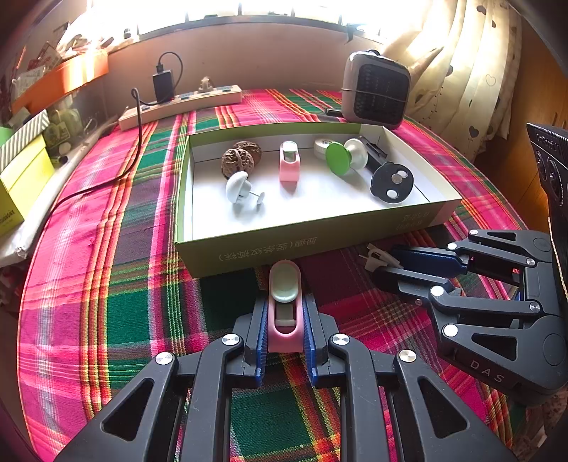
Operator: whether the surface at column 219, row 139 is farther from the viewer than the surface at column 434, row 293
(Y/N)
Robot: Y
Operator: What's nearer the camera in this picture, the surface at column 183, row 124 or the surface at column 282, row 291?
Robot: surface at column 282, row 291
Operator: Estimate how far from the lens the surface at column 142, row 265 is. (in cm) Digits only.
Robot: 13.4
